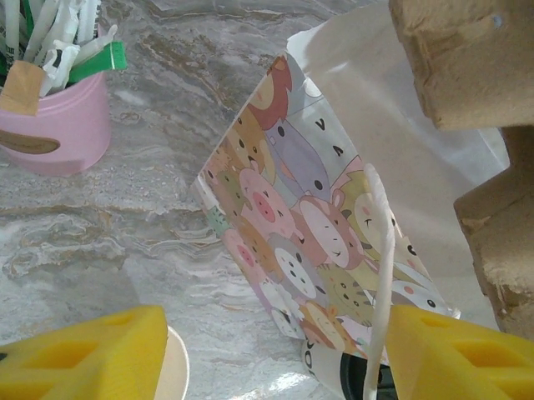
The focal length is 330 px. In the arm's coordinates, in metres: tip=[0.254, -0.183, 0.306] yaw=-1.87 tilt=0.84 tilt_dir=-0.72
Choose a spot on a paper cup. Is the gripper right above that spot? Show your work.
Paper cup: at (173, 383)
Spot straight below the gripper: (163, 307)
Offset right in the image ≈ 0.002 m
Offset up in the image ≈ -0.055 m
Image right, in the arm's axes = (cos(yaw), sin(yaw)) = (cos(-1.87), sin(-1.87)) = (-0.295, -0.956)
Image up, in the arm's axes = (-sin(yaw), cos(yaw)) = (0.956, -0.295)
Move = offset right · image right + offset up · image up = 0.002 · (-0.295, -0.956) + (-0.055) · (0.956, -0.295) = (-0.053, 0.014) m
Goal = tip + move = (0.254, -0.183) + (-0.053, 0.014) = (0.201, -0.169) m
Length of the move = √((-0.053)² + 0.014²) = 0.055 m
Lined up (within 0.02 m)? 0.055 ≥ 0.02, so no
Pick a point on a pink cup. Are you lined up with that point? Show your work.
Pink cup: at (71, 120)
Spot straight below the gripper: (163, 307)
Offset right in the image ≈ -0.094 m
Offset up in the image ≈ 0.137 m
Image right, in the arm's axes = (cos(yaw), sin(yaw)) = (cos(-1.87), sin(-1.87)) = (-0.295, -0.956)
Image up, in the arm's axes = (-sin(yaw), cos(yaw)) = (0.956, -0.295)
Move = offset right · image right + offset up · image up = -0.094 · (-0.295, -0.956) + 0.137 · (0.956, -0.295) = (0.159, 0.049) m
Goal = tip + move = (0.254, -0.183) + (0.159, 0.049) = (0.413, -0.134) m
Length of the move = √(0.159² + 0.049²) = 0.166 m
Lined up (within 0.02 m)? 0.166 ≥ 0.02, so no
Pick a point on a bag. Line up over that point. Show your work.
Bag: at (280, 187)
Spot straight below the gripper: (163, 307)
Offset right in the image ≈ 0.047 m
Offset up in the image ≈ 0.078 m
Image right, in the arm's axes = (cos(yaw), sin(yaw)) = (cos(-1.87), sin(-1.87)) = (-0.295, -0.956)
Image up, in the arm's axes = (-sin(yaw), cos(yaw)) = (0.956, -0.295)
Move = offset right · image right + offset up · image up = 0.047 · (-0.295, -0.956) + 0.078 · (0.956, -0.295) = (0.061, -0.068) m
Goal = tip + move = (0.254, -0.183) + (0.061, -0.068) = (0.315, -0.251) m
Length of the move = √(0.061² + (-0.068)²) = 0.091 m
Already lined up (within 0.02 m)? 0.091 ≥ 0.02, so no
